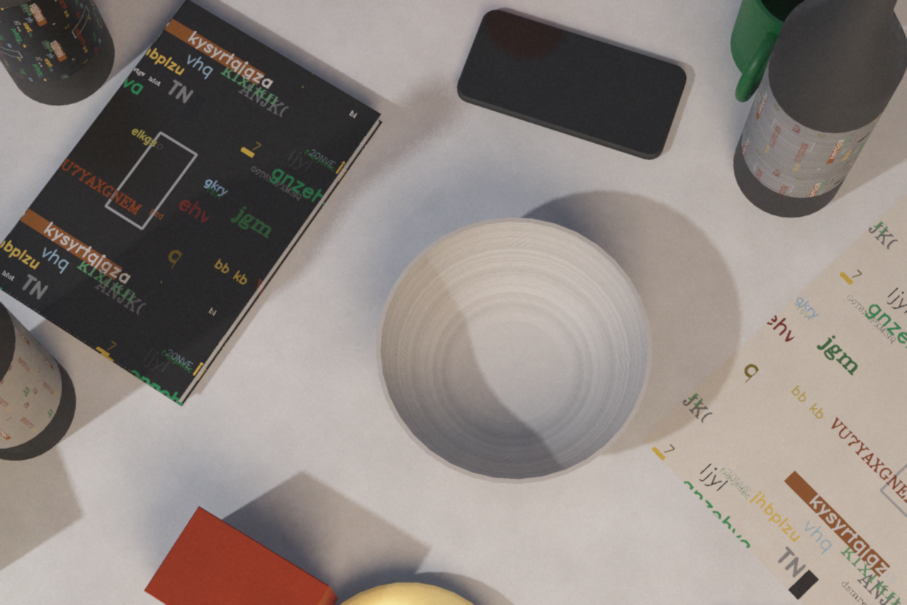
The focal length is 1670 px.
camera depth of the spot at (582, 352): 1110 millimetres
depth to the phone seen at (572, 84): 1165 millimetres
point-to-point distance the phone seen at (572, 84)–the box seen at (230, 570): 413 millimetres
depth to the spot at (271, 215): 1133 millimetres
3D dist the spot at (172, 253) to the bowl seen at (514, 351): 240 millimetres
